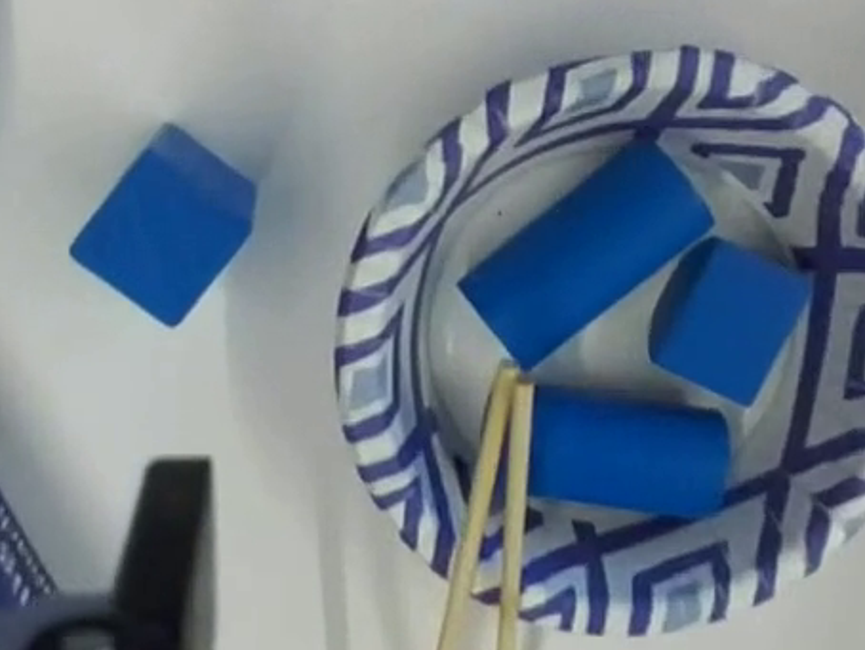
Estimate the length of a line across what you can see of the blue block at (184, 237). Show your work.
Actual size ≈ 3.0 cm
Edge pixels: (115, 184), (224, 267)
Size in the image = √((224 − 115)² + (267 − 184)²) = 137 px
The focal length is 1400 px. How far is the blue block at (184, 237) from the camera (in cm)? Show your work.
Depth = focal length × actual size ÷ size in the image = 1400 × 3.0 ÷ 137 = 30.7 cm
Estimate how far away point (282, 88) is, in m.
0.354
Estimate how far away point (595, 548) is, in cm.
37.6
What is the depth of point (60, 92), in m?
0.352
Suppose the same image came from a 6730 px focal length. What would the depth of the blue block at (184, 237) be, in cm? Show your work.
Depth = focal length × actual size ÷ size in the image = 6730 × 3.0 ÷ 137 = 147.4 cm
